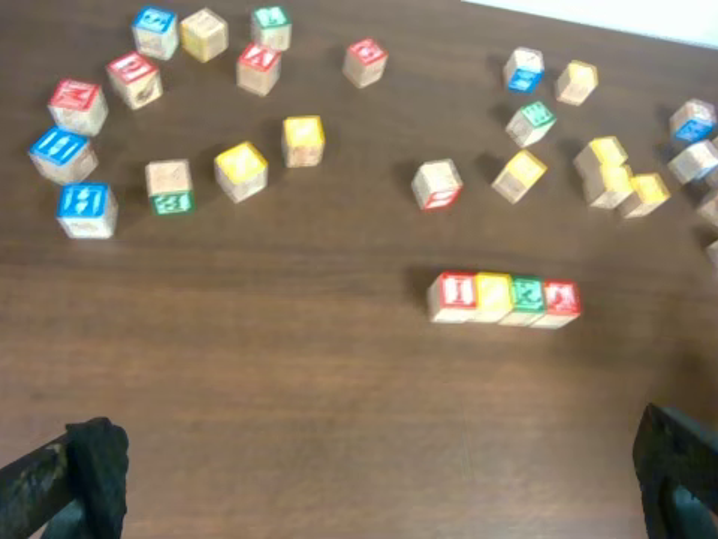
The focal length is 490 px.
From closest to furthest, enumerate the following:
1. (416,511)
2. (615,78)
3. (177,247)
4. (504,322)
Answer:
1. (416,511)
2. (177,247)
3. (504,322)
4. (615,78)

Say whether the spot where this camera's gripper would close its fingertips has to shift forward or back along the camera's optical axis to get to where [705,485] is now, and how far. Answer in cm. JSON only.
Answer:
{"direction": "back", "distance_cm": 2.3}

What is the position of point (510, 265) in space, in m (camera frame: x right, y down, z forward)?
(0.141, -0.003, 0.450)

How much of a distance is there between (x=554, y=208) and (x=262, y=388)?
33.7cm

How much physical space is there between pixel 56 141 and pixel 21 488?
1.272 feet

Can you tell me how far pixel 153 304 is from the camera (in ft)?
1.208

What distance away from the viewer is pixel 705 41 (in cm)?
68.1

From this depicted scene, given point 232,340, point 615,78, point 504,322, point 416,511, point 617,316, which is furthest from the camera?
point 615,78

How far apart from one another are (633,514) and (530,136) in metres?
0.361

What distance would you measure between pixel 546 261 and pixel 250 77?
335 mm

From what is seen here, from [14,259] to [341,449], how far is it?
28.0cm

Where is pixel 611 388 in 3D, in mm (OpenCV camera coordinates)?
(218, 103, 414)

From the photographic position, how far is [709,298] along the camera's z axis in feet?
1.578

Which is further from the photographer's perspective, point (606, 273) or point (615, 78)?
point (615, 78)

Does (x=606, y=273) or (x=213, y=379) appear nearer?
(x=213, y=379)

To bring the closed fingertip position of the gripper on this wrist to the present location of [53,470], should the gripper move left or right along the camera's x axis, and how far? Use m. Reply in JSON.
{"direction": "left", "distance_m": 0.046}

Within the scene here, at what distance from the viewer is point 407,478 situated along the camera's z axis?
0.350 metres

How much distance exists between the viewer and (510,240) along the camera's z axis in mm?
464

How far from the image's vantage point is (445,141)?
0.504 meters

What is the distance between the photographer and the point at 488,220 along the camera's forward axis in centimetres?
46.9

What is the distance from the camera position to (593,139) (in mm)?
551

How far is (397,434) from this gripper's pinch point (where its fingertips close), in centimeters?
28.3

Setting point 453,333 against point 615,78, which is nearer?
point 453,333

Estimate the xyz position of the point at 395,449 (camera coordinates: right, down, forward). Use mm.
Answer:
(27, 133, 357)

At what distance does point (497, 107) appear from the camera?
0.544m

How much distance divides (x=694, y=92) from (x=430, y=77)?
37.9 centimetres

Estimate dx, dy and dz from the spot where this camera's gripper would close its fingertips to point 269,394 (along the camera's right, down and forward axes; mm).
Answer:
(-65, 58, 261)
